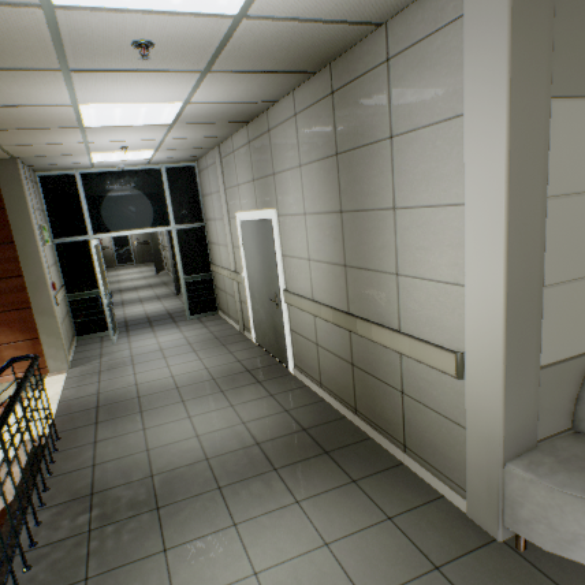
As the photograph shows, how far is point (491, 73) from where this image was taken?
7.43 feet

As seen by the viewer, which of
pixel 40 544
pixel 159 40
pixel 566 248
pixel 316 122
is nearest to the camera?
pixel 566 248

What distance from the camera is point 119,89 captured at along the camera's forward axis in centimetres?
381

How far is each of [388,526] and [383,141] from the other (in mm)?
2726

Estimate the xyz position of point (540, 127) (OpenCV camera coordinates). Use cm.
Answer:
(128, -84, 230)

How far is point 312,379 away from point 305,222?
1916 millimetres

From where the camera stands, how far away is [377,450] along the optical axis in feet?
12.7

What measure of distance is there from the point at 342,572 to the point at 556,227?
241 centimetres

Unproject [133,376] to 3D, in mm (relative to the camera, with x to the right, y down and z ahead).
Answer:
(-2370, 1273, 6480)

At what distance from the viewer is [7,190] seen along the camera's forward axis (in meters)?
6.53

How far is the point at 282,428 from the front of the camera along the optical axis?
4438mm

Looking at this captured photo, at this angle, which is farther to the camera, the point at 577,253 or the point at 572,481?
the point at 577,253

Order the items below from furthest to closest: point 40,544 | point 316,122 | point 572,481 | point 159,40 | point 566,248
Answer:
point 316,122
point 40,544
point 159,40
point 566,248
point 572,481

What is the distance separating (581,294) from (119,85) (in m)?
3.74

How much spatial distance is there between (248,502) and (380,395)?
1442mm

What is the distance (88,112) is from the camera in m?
4.45

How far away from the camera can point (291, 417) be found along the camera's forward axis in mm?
4656

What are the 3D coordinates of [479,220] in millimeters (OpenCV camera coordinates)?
(1047, -394, 2471)

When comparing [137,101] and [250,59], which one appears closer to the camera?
[250,59]

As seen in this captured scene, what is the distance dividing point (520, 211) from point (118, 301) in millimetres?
12576

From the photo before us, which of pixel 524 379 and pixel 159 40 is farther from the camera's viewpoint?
pixel 159 40

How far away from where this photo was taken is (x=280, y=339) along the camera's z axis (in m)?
6.15

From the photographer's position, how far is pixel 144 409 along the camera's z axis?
5276mm
